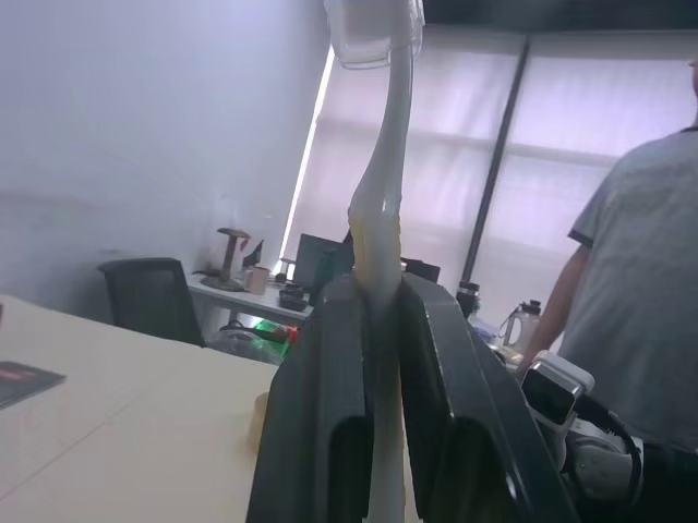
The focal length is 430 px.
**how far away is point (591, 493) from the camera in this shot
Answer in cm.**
33.6 centimetres

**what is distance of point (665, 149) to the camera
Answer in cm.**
90.8 centimetres

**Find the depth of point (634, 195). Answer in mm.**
909 millimetres

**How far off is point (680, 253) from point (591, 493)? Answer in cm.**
73.1 centimetres

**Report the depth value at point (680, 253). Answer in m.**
0.854 metres

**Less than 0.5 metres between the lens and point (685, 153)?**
no

